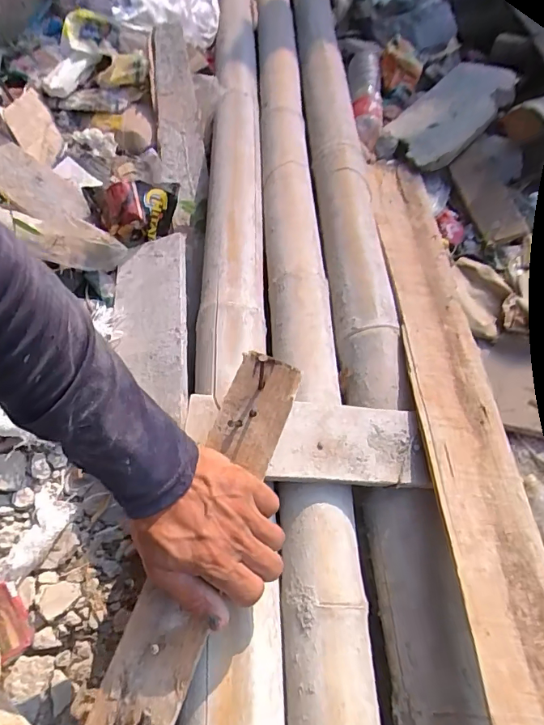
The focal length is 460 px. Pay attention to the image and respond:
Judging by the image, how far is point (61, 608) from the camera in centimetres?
47.9

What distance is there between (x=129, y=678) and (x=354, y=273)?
0.49 meters

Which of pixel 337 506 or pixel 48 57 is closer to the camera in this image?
pixel 337 506

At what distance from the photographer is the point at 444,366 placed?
52.4 cm

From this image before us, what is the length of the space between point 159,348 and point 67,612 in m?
0.30

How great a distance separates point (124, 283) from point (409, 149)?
608 mm

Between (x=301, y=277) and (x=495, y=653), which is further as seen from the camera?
(x=301, y=277)

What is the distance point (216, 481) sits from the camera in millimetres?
369

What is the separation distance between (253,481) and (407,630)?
0.644 ft

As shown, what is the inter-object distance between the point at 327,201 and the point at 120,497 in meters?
0.53

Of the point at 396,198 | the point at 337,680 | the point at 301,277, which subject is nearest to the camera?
the point at 337,680

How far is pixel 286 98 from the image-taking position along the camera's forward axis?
0.77m

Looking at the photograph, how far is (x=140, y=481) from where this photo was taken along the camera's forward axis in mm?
335

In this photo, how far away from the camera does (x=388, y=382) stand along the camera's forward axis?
1.721 feet

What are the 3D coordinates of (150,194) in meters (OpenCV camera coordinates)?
(-0.173, -0.240, 0.659)

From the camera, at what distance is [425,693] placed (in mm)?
381

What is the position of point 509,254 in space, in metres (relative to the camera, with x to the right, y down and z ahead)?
(0.428, -0.195, 0.829)

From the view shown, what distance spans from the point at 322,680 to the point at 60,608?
0.28 m

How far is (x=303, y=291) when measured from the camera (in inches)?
22.93

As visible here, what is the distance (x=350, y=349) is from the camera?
55.9 cm

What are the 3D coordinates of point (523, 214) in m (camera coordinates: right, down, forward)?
(0.460, -0.272, 0.842)

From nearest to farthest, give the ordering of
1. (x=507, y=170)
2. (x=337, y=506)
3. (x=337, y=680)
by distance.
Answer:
1. (x=337, y=680)
2. (x=337, y=506)
3. (x=507, y=170)

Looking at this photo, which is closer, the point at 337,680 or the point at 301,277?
the point at 337,680
